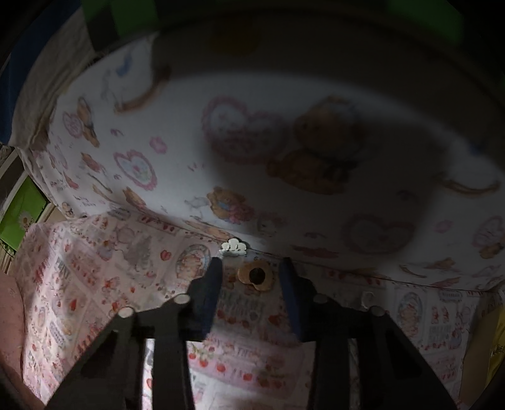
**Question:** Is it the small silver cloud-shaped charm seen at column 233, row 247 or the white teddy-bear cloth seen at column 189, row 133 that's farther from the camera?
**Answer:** The small silver cloud-shaped charm.

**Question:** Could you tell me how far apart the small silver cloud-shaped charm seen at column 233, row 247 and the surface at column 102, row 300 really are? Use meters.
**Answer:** 0.127 m.

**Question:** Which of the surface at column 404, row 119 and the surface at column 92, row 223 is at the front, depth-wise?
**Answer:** The surface at column 404, row 119.

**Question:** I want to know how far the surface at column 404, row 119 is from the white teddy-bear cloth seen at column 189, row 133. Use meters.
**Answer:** 0.071 m.

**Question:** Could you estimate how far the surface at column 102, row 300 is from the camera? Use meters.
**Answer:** 0.115 m.

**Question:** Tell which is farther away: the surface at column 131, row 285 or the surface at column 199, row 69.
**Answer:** The surface at column 131, row 285.

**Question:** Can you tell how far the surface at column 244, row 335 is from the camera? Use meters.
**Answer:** 0.103 m.

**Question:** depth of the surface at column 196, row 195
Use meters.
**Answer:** 0.093 m.

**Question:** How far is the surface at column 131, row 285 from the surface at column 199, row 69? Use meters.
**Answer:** 0.152 m.

